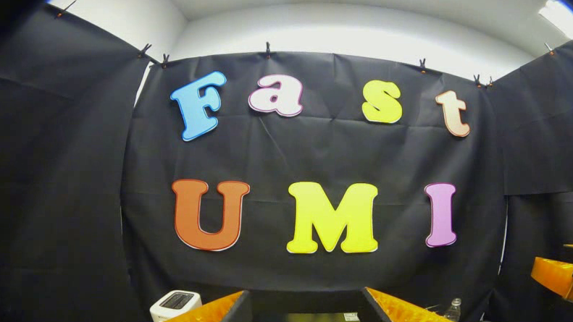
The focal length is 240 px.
Tell me which of the surface at 334,94 and the surface at 174,313 is more distant from the lens. The surface at 334,94
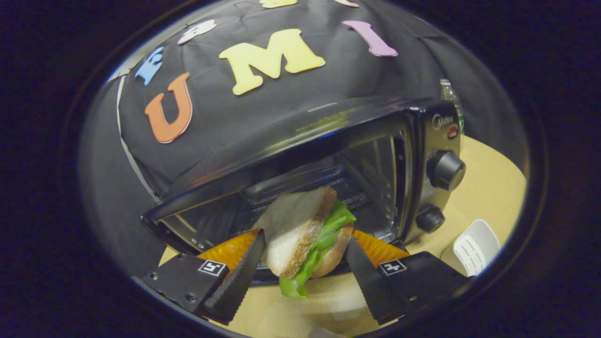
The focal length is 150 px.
Tell me which of the surface at 420,167 and the surface at 262,86 is more distant from the lens. The surface at 262,86
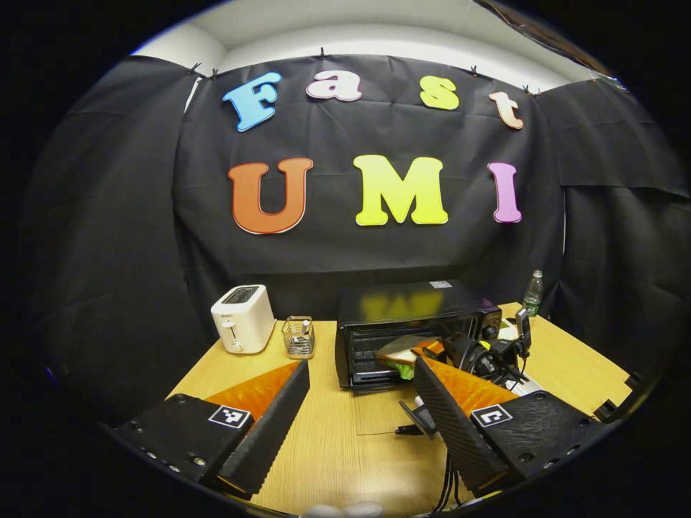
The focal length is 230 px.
Tell me which of the surface at 279,278 and the white toaster located at 242,316 is more distant from the lens. The surface at 279,278
